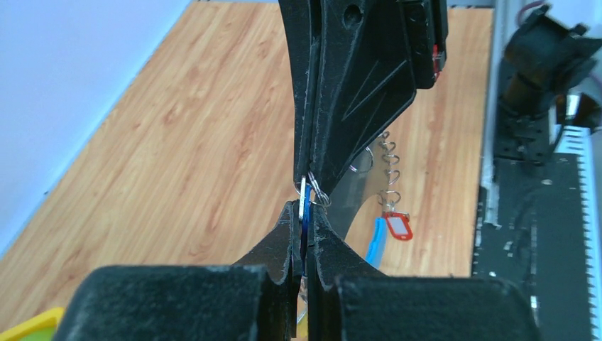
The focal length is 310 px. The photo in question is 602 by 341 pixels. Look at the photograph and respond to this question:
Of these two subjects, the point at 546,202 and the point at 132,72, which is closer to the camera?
the point at 546,202

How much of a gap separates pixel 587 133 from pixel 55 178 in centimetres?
89.9

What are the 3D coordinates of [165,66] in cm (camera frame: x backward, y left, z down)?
(-68.5, 31.8, -24.0)

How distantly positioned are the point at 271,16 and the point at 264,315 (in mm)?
770

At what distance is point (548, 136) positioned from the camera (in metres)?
0.43

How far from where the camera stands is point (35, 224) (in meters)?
0.53

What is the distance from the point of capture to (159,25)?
2.454 feet

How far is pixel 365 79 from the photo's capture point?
150 mm

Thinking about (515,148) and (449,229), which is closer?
(449,229)

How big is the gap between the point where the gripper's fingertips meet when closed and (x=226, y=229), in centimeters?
34.2

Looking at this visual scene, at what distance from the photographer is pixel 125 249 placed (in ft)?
1.56

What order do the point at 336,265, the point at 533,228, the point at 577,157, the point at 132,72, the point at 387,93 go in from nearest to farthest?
the point at 336,265 → the point at 387,93 → the point at 533,228 → the point at 577,157 → the point at 132,72

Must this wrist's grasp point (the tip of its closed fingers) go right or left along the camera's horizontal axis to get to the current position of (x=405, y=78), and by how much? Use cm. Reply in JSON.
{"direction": "right", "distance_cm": 5.2}

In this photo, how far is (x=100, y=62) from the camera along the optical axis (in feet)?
2.08

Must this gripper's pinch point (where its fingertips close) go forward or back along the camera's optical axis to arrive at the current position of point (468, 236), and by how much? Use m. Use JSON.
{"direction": "forward", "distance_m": 0.245}

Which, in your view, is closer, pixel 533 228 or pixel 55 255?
pixel 533 228

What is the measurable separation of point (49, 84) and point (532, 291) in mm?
816

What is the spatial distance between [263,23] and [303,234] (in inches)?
27.48

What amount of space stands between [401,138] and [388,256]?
18.8 cm

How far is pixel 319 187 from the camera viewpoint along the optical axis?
14.4cm

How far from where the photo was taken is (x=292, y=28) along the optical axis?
0.14 meters

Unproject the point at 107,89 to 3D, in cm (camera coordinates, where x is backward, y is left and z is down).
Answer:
(-65.7, 43.0, -18.2)

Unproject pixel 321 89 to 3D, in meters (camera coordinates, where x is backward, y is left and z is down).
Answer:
(-0.136, -0.007, -0.037)

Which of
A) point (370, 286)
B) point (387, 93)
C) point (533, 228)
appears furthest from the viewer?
point (533, 228)

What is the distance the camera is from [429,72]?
157 mm

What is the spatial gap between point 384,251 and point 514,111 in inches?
11.36

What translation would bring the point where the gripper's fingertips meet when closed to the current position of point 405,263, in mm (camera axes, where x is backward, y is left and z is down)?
(-244, -129, 98)
